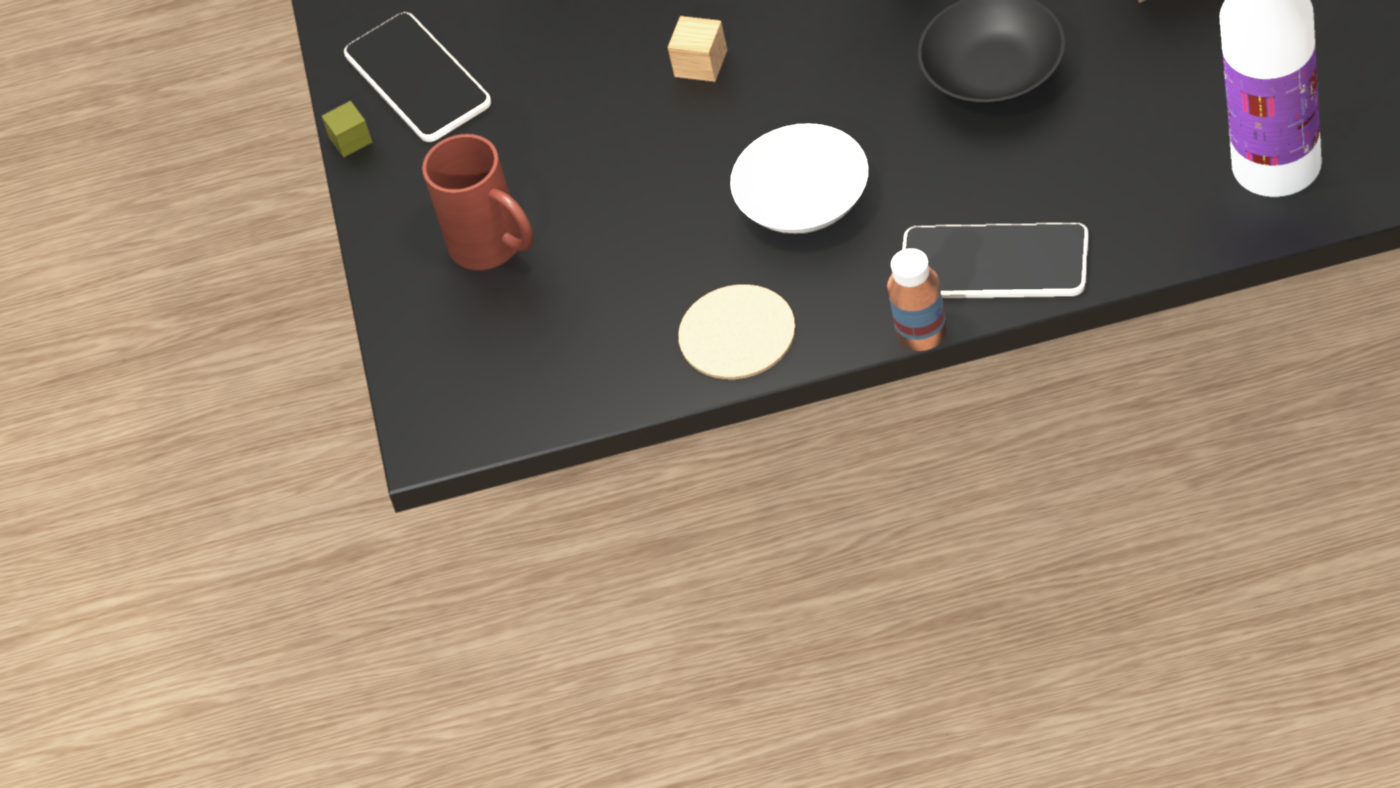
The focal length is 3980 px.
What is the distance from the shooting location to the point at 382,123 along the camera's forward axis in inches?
142.11

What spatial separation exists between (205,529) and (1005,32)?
3.754 ft

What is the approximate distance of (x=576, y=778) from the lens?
395.5 cm

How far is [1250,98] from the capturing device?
330.1cm

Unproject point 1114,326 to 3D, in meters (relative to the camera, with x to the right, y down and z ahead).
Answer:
(0.437, -0.071, 4.197)

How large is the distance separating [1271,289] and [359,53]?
1.081 m

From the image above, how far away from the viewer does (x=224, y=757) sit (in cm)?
403.8

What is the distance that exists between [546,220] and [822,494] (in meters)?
0.718

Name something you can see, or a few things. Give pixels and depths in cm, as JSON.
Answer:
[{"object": "block", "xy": [697, 48], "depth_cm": 355.1}, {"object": "phone", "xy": [1004, 258], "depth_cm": 338.6}]

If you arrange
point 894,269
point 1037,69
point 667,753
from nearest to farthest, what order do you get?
point 894,269
point 1037,69
point 667,753

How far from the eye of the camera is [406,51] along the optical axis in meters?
3.649

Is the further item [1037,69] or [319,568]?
[319,568]

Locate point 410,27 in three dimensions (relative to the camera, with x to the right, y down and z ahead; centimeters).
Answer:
(-26.7, -33.8, 366.7)

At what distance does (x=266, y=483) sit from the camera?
4.249 m

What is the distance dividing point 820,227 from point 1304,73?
0.435 meters

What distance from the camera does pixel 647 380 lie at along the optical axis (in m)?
3.377

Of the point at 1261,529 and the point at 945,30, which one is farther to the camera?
the point at 1261,529

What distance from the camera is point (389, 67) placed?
3640 mm
